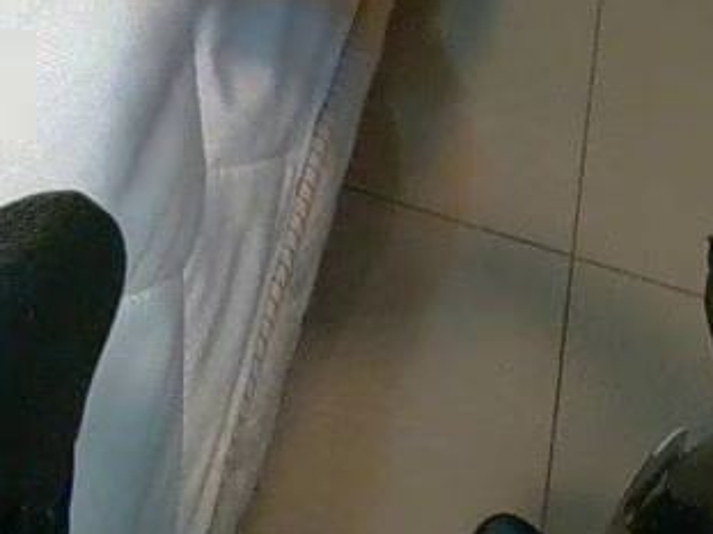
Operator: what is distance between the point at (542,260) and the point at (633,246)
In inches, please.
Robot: ~4 inches
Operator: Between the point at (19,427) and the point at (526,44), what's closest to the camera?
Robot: That would be the point at (19,427).
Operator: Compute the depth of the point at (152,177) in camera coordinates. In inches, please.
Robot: The depth is 9 inches.
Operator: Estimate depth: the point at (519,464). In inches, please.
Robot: It's about 33 inches away.
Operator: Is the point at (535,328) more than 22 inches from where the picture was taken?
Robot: yes
